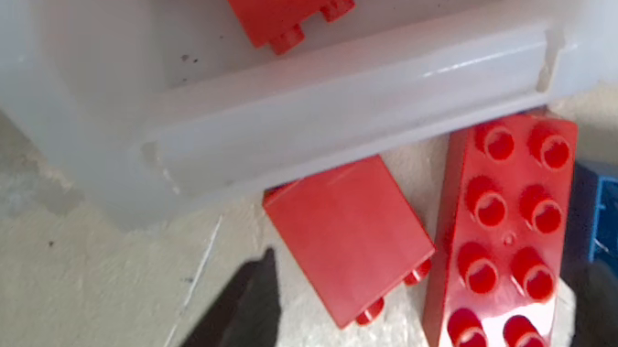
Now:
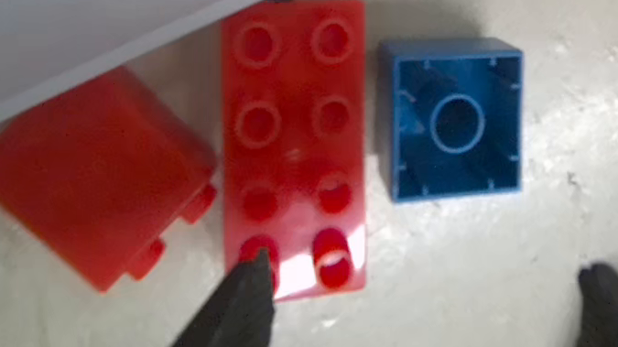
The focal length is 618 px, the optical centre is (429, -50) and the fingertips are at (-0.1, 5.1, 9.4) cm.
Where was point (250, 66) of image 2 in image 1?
[491, 160]
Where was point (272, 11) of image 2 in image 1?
[514, 120]
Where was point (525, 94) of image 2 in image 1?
out of view
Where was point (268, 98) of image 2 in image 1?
[501, 190]
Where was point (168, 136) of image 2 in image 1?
[411, 207]
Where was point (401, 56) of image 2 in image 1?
[602, 176]
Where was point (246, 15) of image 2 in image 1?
[499, 119]
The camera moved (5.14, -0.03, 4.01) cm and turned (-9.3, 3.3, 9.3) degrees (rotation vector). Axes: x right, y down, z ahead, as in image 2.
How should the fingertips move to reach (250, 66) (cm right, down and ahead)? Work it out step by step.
In image 1: (491, 160)
Lens distortion: small
With the camera's turn undone = (491, 160) rotated by (9.3, -3.3, -9.3) degrees = (477, 43)
Disparity in x = 477 − 250 = 227 px
Pixels from centre = 477 − 429 = 48 px
Depth = (focal length × move right − pixels from centre × move ahead) ÷ disparity = (618 × 5.14 − 48 × 4.01) ÷ 227 = (3176.52 − 192.48) ÷ 227 = 2984.04 ÷ 227 = 13.1 cm
Right of the camera ≈ -3.8 cm
Down from the camera ≈ 2.3 cm
From the fingertips = (right, down, depth) − fingertips = (-3.8, 2.3, 13.1) − (-0.1, 5.1, 9.4) = (-3.7, -2.8, 3.7) cm
Would the fingertips close on that exact spot? no
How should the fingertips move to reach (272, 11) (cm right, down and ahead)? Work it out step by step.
In image 1: (514, 120)
Lens distortion: small
With the camera's turn undone = (514, 120) rotated by (9.3, -3.3, -9.3) degrees = (494, 3)
Disparity in x = 494 − 272 = 222 px
Pixels from centre = 494 − 429 = 65 px
Depth = (focal length × move right − pixels from centre × move ahead) ÷ disparity = (618 × 5.14 − 65 × 4.01) ÷ 222 = (3176.52 − 260.65) ÷ 222 = 2915.87 ÷ 222 = 13.1 cm
Right of the camera = (x − centre x) × depth ÷ focal length = (272 − 429) × 13.1 ÷ 618 = -3.3 cm
Down from the camera = (y − centre y) × depth ÷ focal length = (11 − (-50)) × 13.1 ÷ 618 = 1.3 cm
From the fingertips = (right, down, depth) − fingertips = (-3.3, 1.3, 13.1) − (-0.1, 5.1, 9.4) = (-3.2, -3.8, 3.7) cm
Would the fingertips close on that exact spot? no
